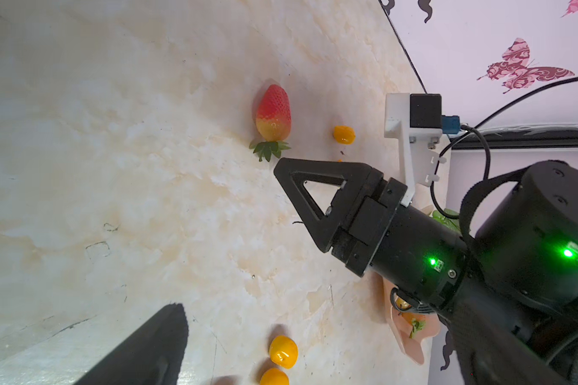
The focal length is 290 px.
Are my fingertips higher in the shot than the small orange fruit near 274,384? yes
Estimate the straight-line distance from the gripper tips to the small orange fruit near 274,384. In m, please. 0.260
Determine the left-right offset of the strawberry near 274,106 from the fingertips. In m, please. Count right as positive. -0.040
